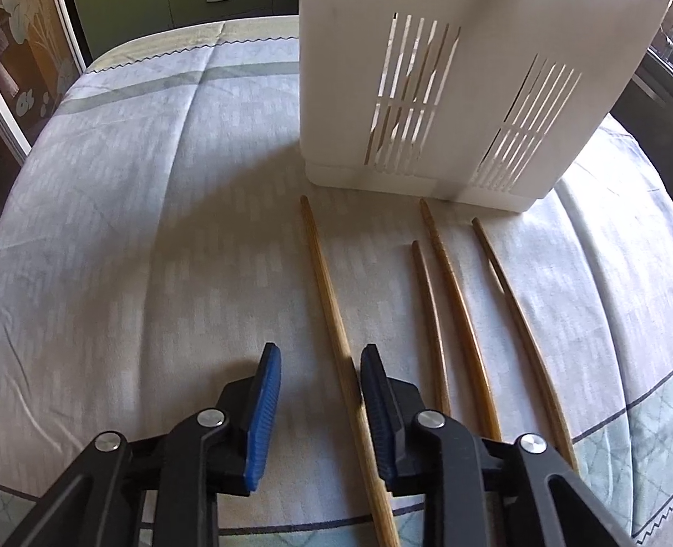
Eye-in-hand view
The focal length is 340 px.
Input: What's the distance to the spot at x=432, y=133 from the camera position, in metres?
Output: Roughly 0.132 m
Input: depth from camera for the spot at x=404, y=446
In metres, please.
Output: Roughly 0.072 m
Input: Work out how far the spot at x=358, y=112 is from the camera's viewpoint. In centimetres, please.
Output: Roughly 12.6 cm
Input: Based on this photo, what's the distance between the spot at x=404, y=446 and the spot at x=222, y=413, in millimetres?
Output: Roughly 45 mm
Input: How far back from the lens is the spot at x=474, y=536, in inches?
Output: Roughly 1.7 in
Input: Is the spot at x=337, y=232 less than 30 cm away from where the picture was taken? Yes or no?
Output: Yes
